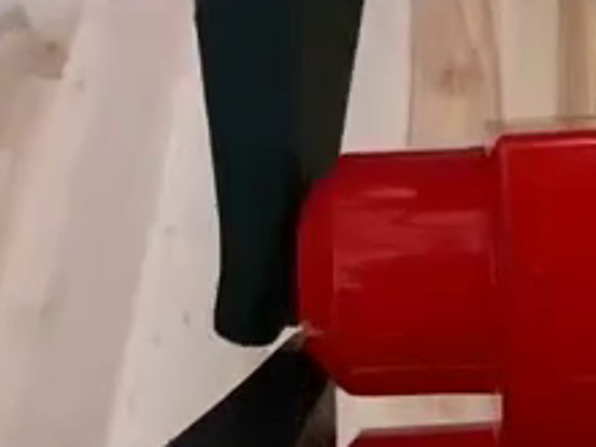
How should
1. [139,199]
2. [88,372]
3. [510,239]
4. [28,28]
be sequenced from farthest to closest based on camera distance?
[28,28] → [139,199] → [88,372] → [510,239]

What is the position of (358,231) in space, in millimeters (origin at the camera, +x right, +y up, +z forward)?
(6, -1, 87)

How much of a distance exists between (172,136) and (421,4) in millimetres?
131

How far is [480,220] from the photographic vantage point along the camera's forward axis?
8.3cm

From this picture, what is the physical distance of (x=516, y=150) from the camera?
79 mm

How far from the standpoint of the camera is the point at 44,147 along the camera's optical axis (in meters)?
0.34

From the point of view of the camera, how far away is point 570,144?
3.06 inches

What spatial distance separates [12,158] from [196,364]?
4.06 inches

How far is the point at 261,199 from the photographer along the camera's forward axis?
9.4 centimetres

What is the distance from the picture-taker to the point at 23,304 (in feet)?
1.02

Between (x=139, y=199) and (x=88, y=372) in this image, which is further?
(x=139, y=199)

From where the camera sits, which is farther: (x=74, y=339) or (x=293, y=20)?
(x=74, y=339)

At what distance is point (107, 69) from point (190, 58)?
0.03 m

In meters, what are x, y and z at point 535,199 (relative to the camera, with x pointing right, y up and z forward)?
(0.022, 0.002, 0.079)

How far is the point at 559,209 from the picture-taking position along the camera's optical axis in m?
0.08

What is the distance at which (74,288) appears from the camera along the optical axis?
0.31 m

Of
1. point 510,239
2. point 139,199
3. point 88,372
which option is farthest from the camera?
point 139,199

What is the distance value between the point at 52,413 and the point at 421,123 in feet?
0.58

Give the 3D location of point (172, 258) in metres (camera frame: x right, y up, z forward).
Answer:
(-0.044, -0.013, 0.323)

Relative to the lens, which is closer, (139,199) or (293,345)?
(293,345)

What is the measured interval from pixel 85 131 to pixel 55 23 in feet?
0.17

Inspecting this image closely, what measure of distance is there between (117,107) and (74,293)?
0.08m

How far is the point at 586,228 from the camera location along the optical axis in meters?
0.08
